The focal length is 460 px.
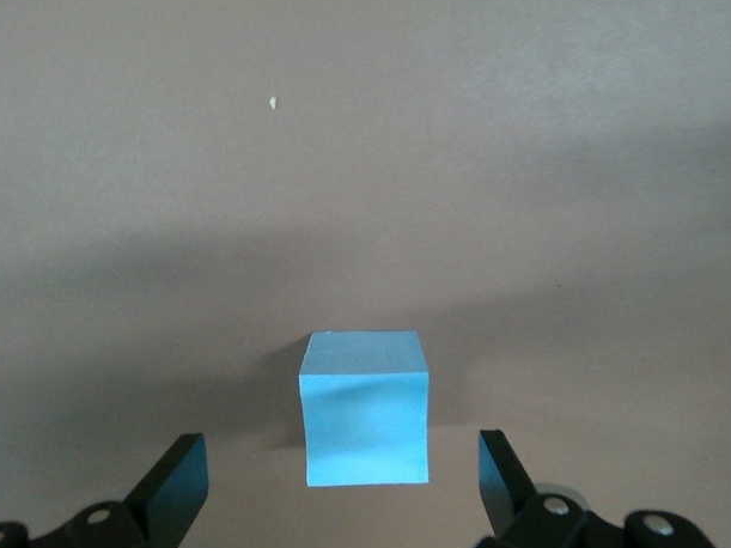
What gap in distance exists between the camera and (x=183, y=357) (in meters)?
0.273

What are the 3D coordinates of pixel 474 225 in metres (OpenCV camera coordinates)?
(0.061, -0.027, 0.257)

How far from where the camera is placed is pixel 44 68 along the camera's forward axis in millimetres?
237

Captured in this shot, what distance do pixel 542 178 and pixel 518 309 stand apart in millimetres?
75

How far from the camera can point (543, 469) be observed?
29.2cm

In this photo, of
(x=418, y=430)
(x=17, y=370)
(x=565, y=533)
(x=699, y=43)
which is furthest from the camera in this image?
(x=17, y=370)

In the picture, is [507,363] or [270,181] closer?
[270,181]

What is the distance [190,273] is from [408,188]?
0.131 m

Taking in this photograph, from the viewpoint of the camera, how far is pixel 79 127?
244 mm

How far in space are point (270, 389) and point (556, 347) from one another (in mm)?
173

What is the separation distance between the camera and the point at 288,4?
0.232 meters

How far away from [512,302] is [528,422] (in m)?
0.079

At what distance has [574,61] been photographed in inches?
9.39

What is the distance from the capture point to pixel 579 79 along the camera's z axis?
0.240 m

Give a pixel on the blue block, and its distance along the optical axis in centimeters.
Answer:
(364, 407), 21.1 centimeters

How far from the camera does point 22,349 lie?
0.271m

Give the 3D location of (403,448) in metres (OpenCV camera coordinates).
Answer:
(0.018, 0.081, 0.214)

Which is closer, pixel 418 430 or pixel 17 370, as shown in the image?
pixel 418 430
